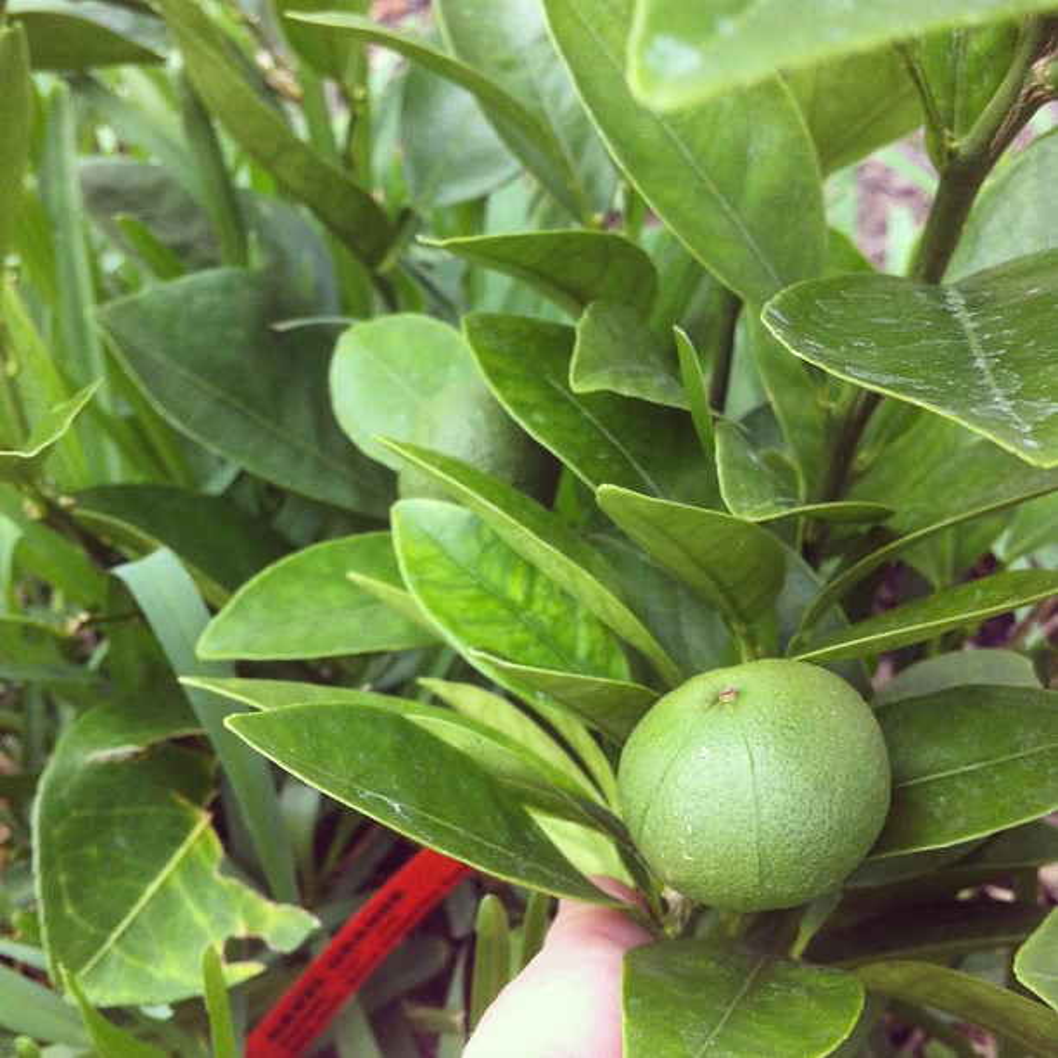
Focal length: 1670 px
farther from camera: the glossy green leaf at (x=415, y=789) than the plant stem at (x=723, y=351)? Nope
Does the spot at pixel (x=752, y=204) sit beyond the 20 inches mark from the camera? Nope
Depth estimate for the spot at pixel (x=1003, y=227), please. About 34.3 centimeters
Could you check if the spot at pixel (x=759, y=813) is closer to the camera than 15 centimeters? Nope
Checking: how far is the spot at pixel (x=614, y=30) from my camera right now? About 31.5 centimeters
